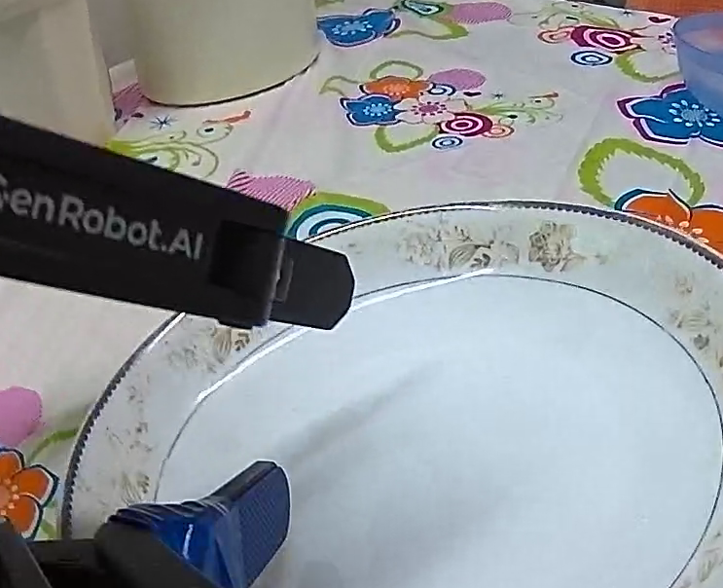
Say the depth of the point at column 278, row 36. Answer: approx. 44.9 centimetres
dist the point at column 307, row 275 to the point at column 704, row 497? Answer: approx. 8.9 centimetres
Please determine how far apart the point at column 335, row 190 and the point at column 324, row 222 are. Answer: approx. 2.8 centimetres
